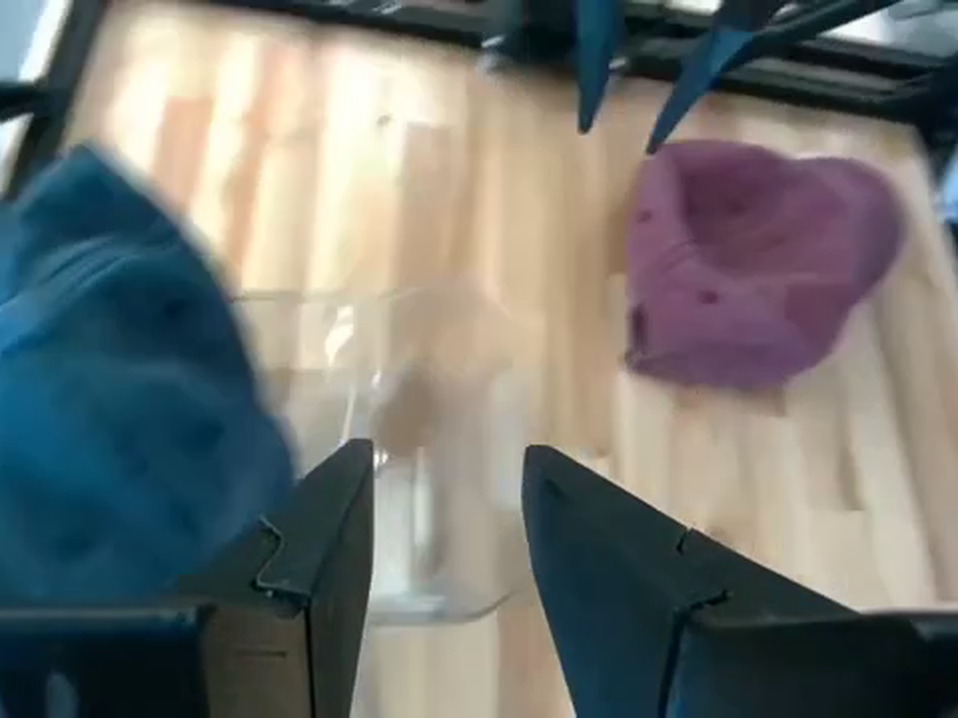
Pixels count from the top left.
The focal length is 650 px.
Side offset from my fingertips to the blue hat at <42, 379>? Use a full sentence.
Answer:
The TCP must translate sideways to align with the blue hat at <42, 379>, by 12.9 centimetres to the left.
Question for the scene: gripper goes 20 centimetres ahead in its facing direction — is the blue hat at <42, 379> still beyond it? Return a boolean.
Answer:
false
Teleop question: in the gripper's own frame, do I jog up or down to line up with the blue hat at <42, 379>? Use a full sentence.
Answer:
In the gripper's frame, pointing straight at the blue hat at <42, 379> requires the gripper to move down.
